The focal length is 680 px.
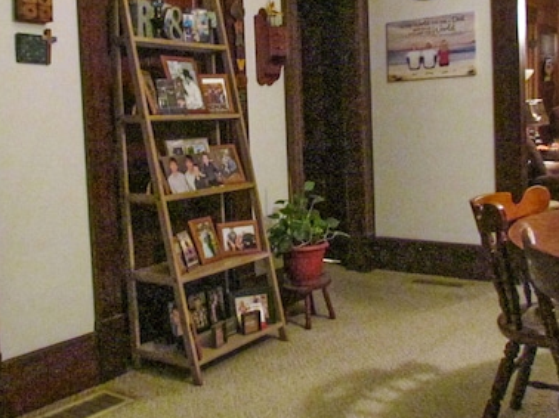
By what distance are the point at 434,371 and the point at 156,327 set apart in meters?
1.27

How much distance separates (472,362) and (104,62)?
204 cm

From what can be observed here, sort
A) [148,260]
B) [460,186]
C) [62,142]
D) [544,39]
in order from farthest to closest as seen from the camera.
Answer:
1. [544,39]
2. [460,186]
3. [148,260]
4. [62,142]

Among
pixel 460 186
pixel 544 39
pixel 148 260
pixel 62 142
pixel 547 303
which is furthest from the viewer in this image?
pixel 544 39

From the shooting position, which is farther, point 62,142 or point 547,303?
point 62,142

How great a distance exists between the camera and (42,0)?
100 inches

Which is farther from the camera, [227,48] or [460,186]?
[460,186]

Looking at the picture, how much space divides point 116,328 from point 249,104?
4.66 feet

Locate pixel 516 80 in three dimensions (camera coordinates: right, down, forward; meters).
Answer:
(1.44, -0.79, 4.22)

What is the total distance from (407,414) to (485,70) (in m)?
2.53

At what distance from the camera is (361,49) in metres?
4.62

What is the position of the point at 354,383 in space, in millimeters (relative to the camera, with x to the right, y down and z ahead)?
(298, 701, 2850)

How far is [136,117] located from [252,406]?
125 cm

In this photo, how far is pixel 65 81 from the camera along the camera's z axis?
2.72m

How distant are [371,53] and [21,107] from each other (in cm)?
277

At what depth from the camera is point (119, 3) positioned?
283 centimetres

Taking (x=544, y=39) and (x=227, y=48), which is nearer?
(x=227, y=48)

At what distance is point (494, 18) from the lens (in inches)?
167

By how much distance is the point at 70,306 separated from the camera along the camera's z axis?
9.19ft

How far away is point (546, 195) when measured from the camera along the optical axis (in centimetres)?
269

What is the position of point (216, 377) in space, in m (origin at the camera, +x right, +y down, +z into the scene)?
(-0.27, 0.71, 2.94)

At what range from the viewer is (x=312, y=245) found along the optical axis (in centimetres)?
354

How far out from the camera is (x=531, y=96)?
7294 millimetres
